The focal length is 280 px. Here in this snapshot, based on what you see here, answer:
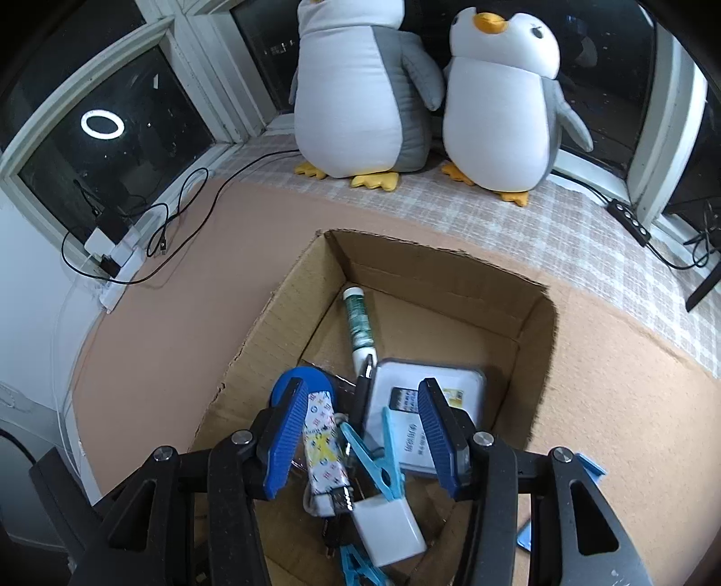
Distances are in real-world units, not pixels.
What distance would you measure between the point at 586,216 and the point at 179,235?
576 millimetres

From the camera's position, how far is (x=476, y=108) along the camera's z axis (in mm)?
188

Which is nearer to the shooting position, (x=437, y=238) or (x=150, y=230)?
(x=437, y=238)

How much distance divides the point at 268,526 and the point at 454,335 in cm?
20.9

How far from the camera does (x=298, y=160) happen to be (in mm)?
380

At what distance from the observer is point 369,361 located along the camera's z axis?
0.595 ft

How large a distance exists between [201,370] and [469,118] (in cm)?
36.0

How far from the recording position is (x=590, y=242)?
0.694ft

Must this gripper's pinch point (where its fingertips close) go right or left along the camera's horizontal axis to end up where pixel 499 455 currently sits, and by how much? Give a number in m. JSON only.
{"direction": "right", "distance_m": 0.039}

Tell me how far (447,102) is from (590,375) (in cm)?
28.2

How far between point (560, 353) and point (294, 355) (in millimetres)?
212

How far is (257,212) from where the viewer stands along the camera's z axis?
0.337 m

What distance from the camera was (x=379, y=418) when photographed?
160mm

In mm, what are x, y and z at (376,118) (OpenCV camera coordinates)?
(15, -201, 238)

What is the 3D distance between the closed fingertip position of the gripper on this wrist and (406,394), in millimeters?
43

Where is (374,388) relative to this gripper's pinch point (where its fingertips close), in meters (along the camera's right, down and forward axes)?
(0.006, 0.010, 0.039)

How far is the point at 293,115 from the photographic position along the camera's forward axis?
0.447m

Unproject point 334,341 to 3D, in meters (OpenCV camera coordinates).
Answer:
(-0.022, 0.022, 0.218)

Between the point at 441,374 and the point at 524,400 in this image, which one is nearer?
the point at 524,400

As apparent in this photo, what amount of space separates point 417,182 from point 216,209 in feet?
1.002

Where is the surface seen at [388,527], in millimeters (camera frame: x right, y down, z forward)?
(15, 127, 128)

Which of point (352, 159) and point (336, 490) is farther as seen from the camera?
point (352, 159)

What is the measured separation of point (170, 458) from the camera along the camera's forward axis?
0.200ft

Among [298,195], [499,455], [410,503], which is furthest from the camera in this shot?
[298,195]

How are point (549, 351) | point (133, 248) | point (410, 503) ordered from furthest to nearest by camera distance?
point (133, 248), point (410, 503), point (549, 351)

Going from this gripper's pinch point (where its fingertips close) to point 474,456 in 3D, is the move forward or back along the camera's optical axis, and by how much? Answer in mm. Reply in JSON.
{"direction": "back", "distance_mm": 58}

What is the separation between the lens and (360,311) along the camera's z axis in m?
0.207
